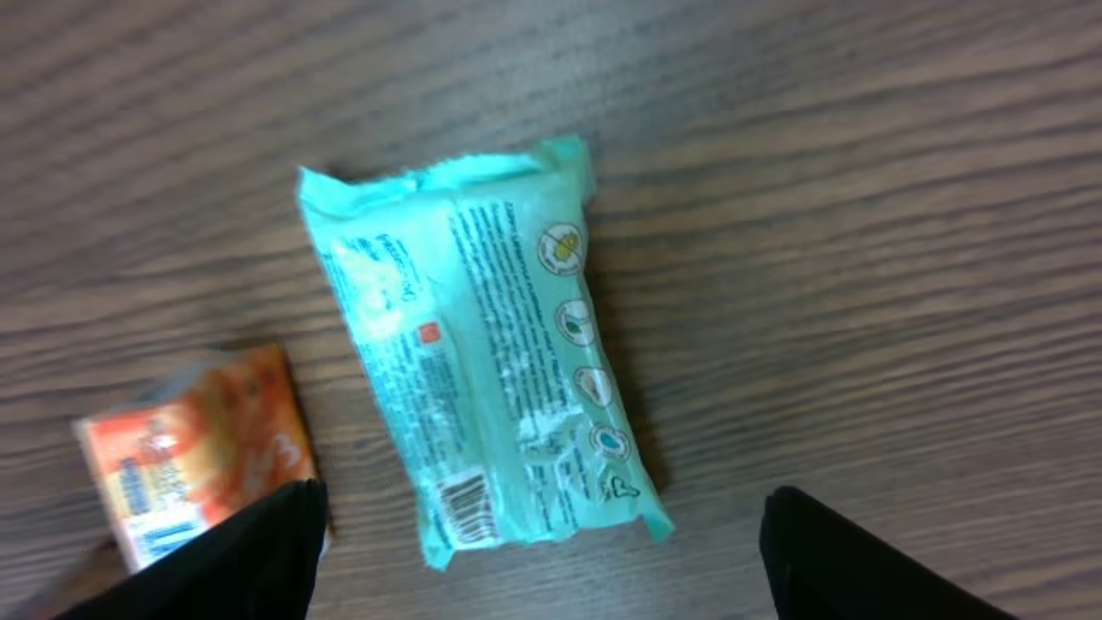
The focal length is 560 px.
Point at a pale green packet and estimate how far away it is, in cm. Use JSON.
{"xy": [450, 241], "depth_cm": 13.9}
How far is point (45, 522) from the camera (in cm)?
20.0
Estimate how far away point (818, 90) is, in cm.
15.2
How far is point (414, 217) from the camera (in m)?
0.14
